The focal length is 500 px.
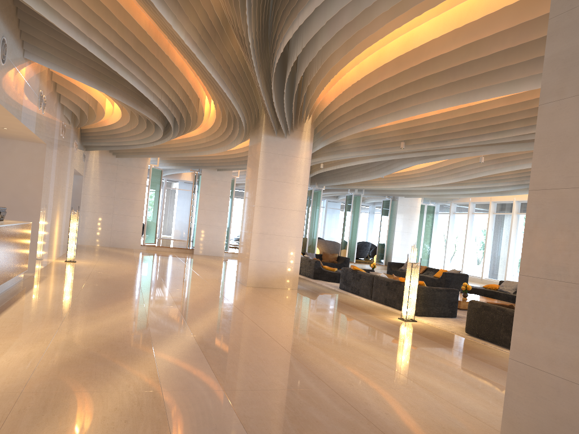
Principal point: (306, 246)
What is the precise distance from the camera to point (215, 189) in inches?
816

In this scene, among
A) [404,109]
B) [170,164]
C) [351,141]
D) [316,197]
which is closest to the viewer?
[404,109]

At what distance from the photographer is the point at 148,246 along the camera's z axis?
20.3 meters

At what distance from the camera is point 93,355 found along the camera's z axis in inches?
190

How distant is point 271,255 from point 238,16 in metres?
6.72

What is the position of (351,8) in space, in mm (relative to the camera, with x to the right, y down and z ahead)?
(476, -2503, 5289)

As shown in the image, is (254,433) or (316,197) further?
(316,197)

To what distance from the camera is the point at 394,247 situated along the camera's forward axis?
2375 cm

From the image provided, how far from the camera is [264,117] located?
1147 cm

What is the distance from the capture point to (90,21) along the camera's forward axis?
6.16m

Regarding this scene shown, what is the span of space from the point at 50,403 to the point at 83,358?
3.87ft

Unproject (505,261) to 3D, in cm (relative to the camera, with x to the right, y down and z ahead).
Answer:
(808, 65, 2042)

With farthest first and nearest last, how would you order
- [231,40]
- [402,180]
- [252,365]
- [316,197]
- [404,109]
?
[316,197] > [402,180] > [404,109] > [231,40] > [252,365]

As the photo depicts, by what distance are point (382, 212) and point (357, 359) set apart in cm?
1937

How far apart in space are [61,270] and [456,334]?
27.2 feet

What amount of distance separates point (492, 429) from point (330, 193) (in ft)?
73.9

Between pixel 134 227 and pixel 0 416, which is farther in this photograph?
pixel 134 227

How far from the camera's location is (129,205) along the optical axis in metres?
19.9

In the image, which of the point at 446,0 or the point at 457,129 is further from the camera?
the point at 457,129

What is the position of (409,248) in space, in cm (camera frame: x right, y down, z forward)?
(489, 12, 2401)

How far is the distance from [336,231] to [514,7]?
84.3ft

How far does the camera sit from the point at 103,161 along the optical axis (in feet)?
63.8

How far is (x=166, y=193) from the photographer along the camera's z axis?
27.5 meters
